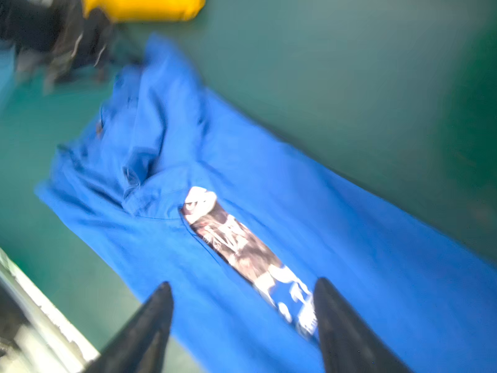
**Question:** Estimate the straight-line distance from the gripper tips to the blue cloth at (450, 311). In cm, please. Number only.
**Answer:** 22.4

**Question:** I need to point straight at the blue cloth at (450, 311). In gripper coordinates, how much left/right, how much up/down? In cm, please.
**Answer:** 19.3 right; 10.0 down

